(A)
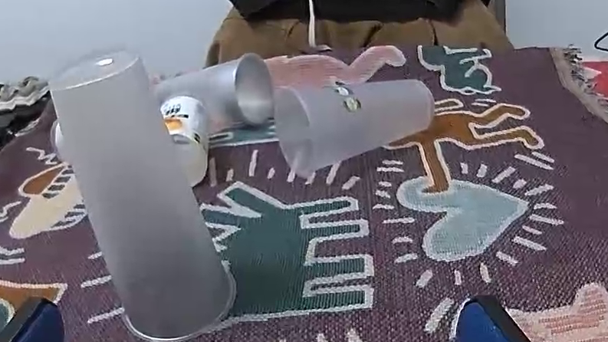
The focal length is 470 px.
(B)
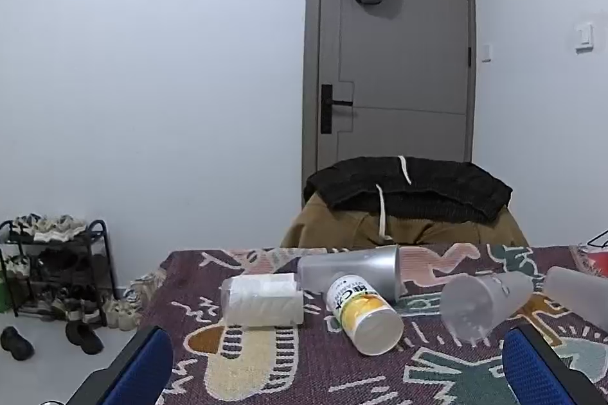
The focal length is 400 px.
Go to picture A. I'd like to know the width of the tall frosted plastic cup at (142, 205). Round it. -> 6cm.
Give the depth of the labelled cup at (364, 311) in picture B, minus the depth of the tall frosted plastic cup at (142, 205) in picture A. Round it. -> 17cm.
